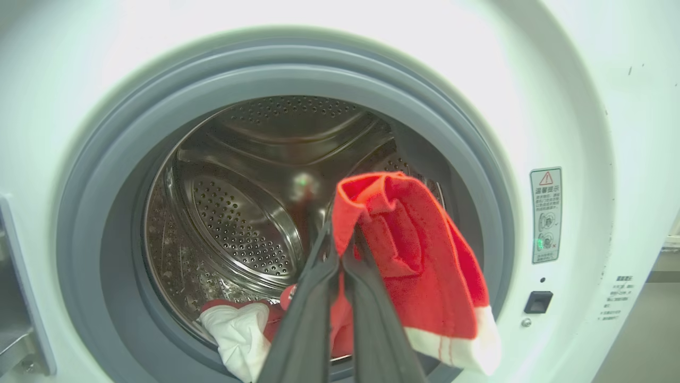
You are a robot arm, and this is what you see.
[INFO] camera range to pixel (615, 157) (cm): 15.4
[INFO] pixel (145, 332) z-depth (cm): 21.6
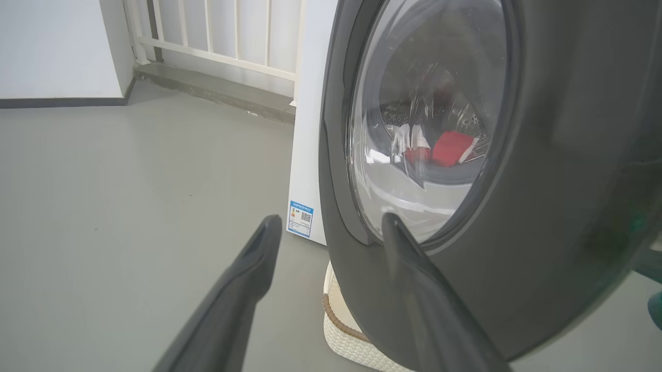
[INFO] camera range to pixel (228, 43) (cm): 121.2
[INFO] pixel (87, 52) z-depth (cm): 112.3
